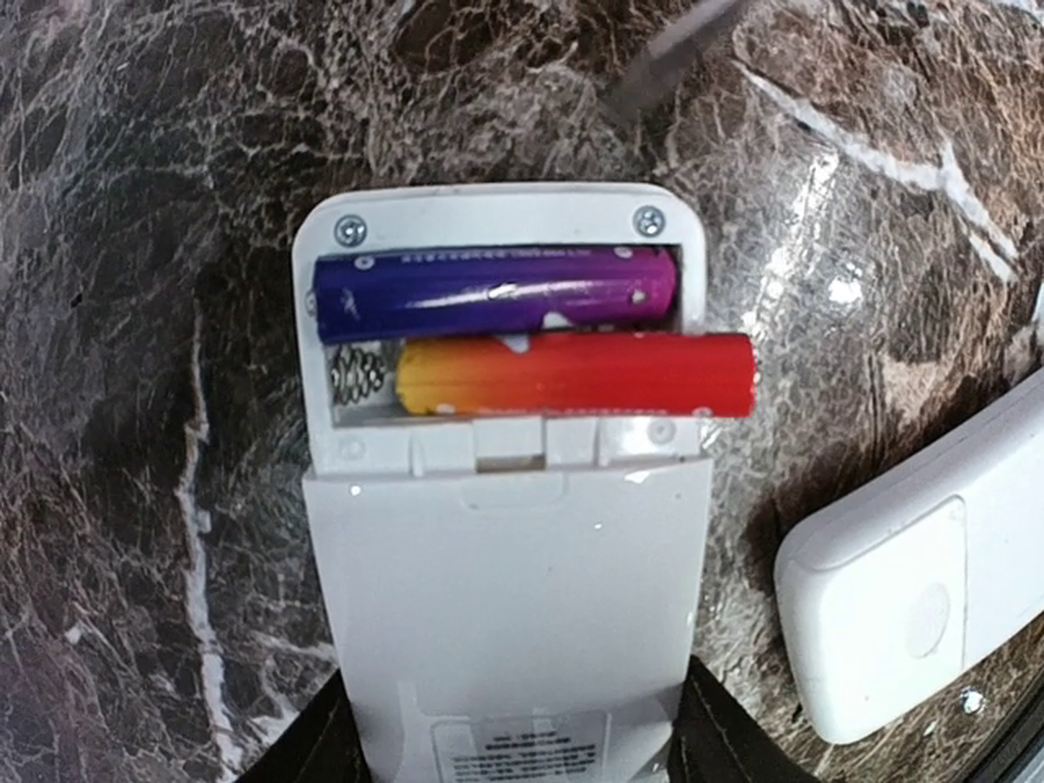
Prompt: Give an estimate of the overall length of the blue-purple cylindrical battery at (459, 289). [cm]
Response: about 4.3cm

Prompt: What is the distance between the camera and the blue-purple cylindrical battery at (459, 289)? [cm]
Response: about 6.3cm

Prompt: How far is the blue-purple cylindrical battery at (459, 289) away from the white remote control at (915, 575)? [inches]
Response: about 3.4in

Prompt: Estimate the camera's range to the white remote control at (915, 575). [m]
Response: about 0.074m

